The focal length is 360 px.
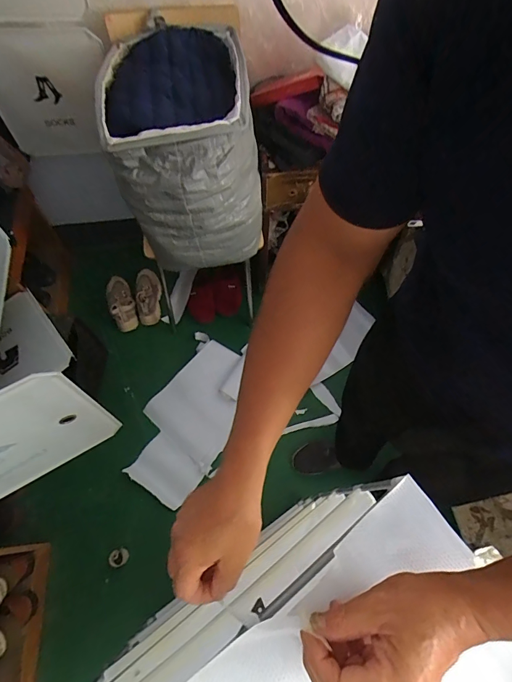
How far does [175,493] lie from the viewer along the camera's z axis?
1.221 metres

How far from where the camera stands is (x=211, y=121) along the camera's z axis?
76.6 cm

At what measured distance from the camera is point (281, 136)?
104.1 cm

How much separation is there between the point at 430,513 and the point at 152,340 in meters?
1.326

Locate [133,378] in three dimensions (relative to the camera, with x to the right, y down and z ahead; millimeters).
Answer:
(-504, 156, 1487)

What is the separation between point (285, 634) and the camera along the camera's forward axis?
329 millimetres

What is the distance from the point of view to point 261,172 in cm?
103.2

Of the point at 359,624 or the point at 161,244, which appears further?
the point at 161,244

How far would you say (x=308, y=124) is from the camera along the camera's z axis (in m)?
1.038

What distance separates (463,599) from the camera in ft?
0.911

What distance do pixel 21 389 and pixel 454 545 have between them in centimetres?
58.0

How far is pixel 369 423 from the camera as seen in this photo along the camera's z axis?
1.055m

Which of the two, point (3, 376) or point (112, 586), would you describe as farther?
point (112, 586)

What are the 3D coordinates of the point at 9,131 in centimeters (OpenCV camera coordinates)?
(-73.1, -62.3, 107.1)

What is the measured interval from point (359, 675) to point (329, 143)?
115.0cm

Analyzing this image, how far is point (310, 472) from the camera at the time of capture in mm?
1253

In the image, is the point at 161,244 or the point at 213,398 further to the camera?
the point at 213,398

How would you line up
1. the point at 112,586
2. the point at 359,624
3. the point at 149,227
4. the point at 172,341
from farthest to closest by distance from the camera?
1. the point at 172,341
2. the point at 112,586
3. the point at 149,227
4. the point at 359,624

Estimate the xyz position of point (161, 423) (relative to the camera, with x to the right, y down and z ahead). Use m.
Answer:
(-0.345, 0.304, 1.323)

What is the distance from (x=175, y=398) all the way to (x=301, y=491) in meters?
0.564

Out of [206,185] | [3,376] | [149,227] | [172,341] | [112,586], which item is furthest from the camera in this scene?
[172,341]

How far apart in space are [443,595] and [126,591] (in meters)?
1.279

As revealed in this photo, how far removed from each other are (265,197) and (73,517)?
49.68 inches
